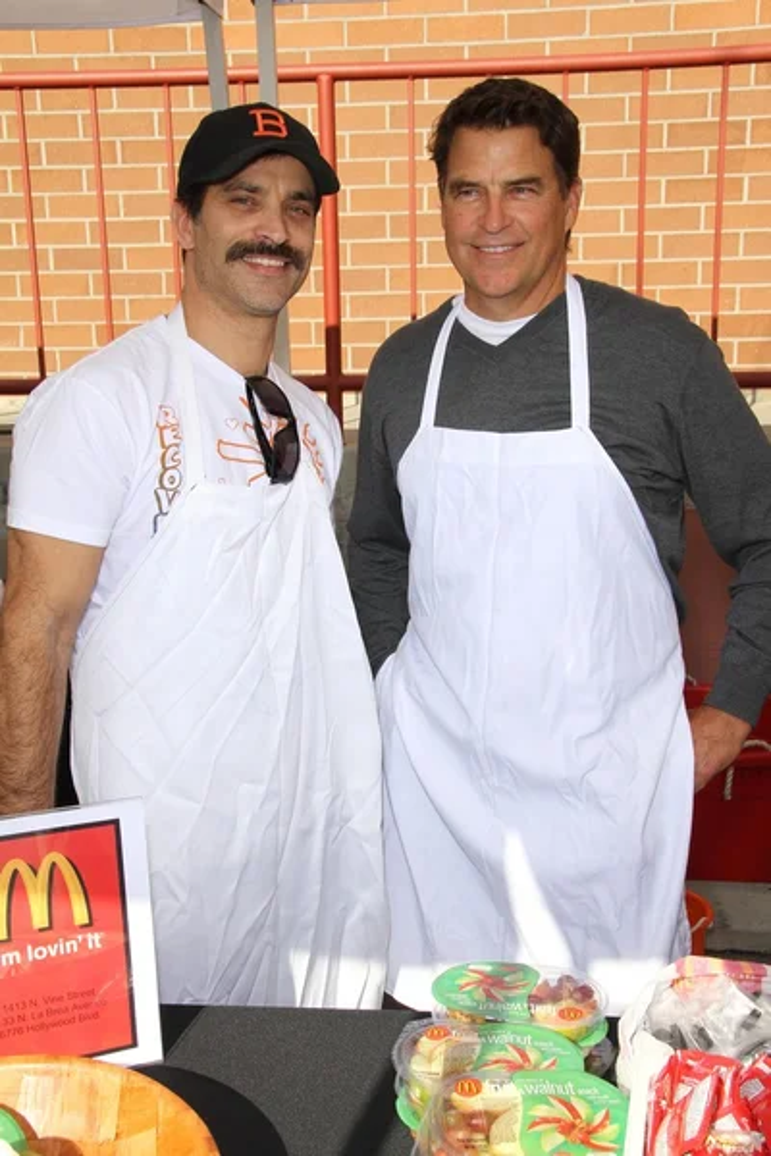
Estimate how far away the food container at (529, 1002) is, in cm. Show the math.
Edge pixels: (433, 980), (606, 1026)
Real span ≈ 16.7 cm
Span in the image = √((606 − 433)² + (1026 − 980)²) = 179 px
Focal length ≈ 1180 px
Depth = focal length × real span / span in the image = 1180 × 16.7 / 179 = 110.1 cm
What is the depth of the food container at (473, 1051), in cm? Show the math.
Edge pixels: (397, 1105), (579, 1047)
Real span ≈ 16.3 cm
Span in the image = √((579 − 397)² + (1105 − 1047)²) = 191 px
Depth = focal length × real span / span in the image = 1180 × 16.3 / 191 = 100.7 cm
